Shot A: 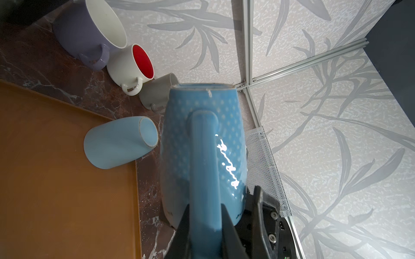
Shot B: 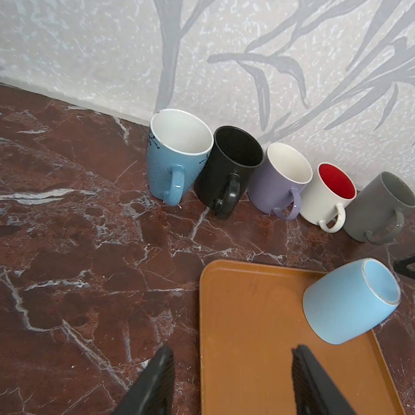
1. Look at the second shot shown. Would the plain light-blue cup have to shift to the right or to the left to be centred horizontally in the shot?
Left
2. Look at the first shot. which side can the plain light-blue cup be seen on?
Left
